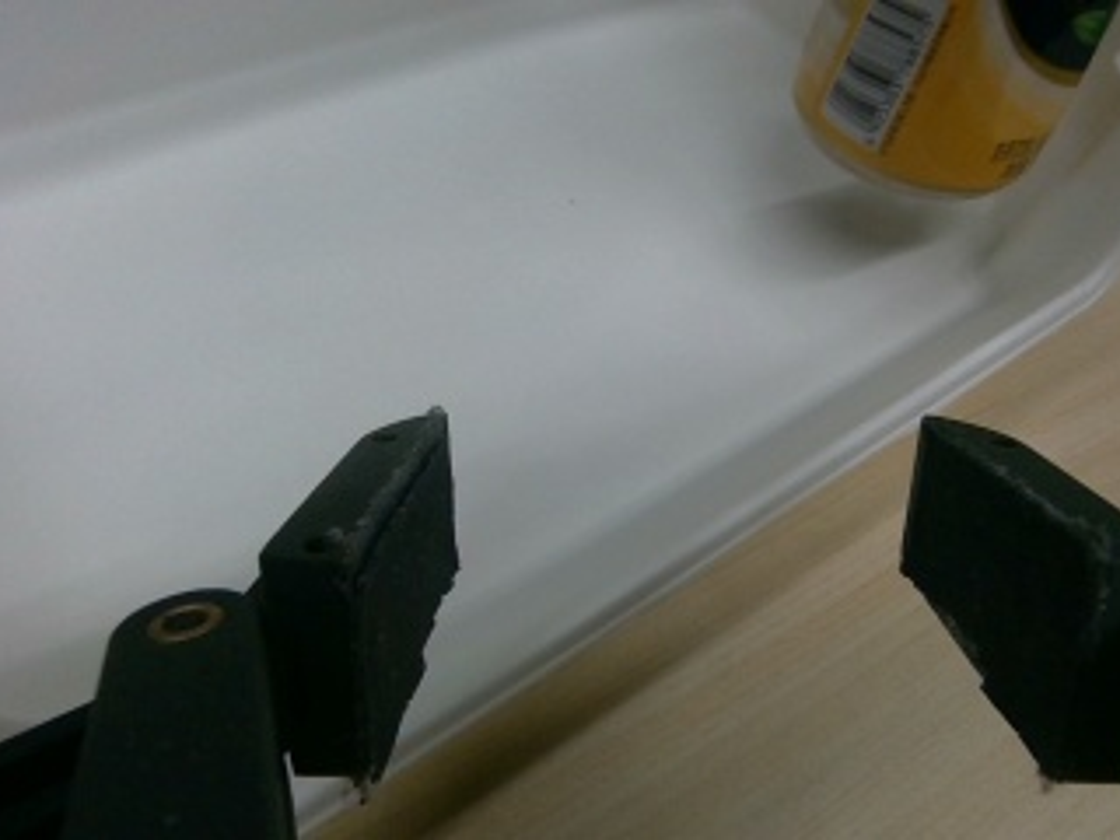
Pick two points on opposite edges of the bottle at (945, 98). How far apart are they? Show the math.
Physical span ≈ 6.1 cm
Endpoints: (796, 98), (1069, 98)
Span in the image = 1069 - 796 = 273 px
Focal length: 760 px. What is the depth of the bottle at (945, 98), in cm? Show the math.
Distance = focal length × physical span / span in the image = 760 × 6.1 / 273 = 17.0 cm
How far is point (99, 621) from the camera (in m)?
0.144
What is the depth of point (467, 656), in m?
0.147
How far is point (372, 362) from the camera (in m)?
0.181
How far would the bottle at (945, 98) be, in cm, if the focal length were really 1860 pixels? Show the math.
Distance = focal length × physical span / span in the image = 1860 × 6.1 / 273 = 41.6 cm
